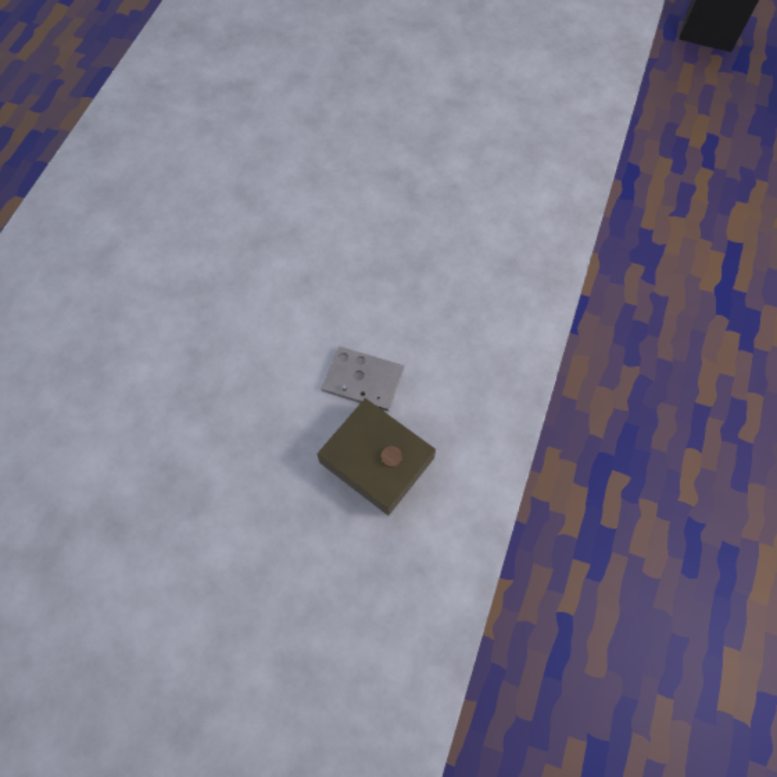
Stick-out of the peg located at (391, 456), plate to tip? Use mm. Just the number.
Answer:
6
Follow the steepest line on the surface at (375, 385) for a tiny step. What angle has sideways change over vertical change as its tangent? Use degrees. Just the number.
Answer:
90
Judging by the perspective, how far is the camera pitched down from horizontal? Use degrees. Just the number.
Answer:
66
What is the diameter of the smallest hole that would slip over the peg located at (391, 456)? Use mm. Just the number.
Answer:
26
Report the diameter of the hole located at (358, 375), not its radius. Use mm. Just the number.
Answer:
15
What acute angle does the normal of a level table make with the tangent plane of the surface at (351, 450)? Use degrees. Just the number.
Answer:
90
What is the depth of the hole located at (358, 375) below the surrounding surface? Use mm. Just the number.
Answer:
5
